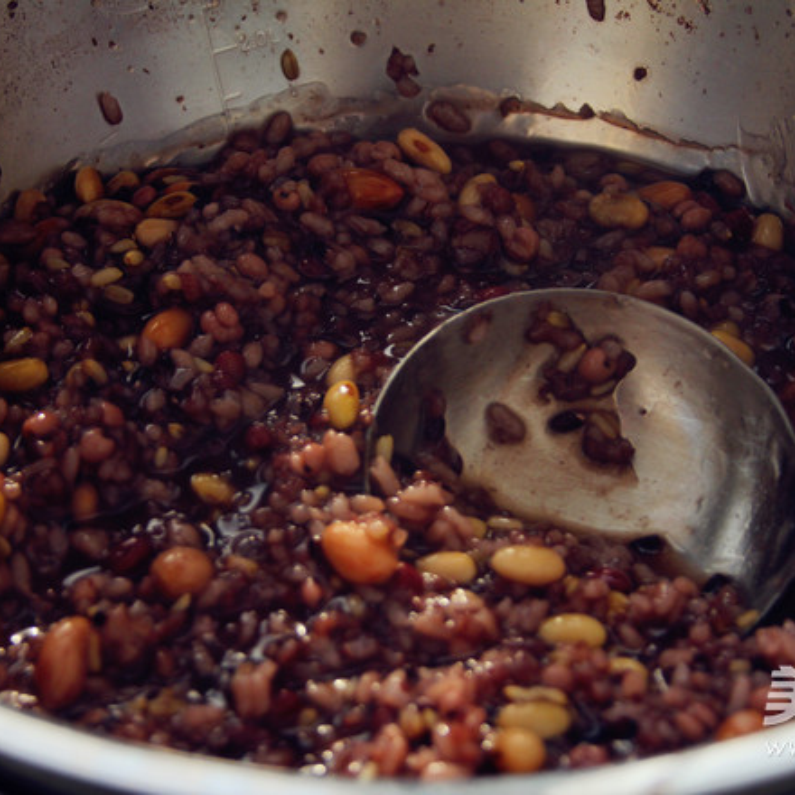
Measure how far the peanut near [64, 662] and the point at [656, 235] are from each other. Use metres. 0.171
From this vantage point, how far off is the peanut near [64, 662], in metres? 0.289
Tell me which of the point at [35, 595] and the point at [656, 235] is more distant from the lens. point at [656, 235]
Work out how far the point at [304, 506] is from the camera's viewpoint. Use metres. 0.318
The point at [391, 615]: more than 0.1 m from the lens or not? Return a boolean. True
